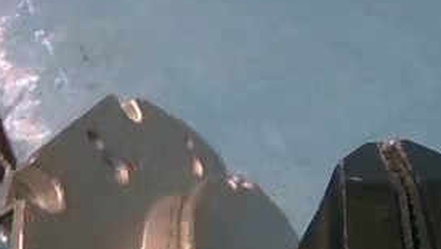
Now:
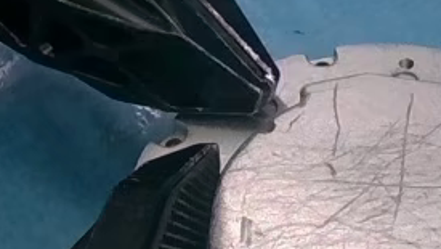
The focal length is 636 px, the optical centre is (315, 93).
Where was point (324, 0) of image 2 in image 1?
hidden
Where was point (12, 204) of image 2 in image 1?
out of view
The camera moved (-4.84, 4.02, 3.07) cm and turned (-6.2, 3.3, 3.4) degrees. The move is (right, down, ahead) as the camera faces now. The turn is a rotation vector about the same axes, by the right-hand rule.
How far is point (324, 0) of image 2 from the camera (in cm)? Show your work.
In image 1: hidden, so can't triangulate
Depth ≈ 20.6 cm
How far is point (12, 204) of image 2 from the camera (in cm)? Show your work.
In image 1: out of view, so can't triangulate
Depth ≈ 14.4 cm
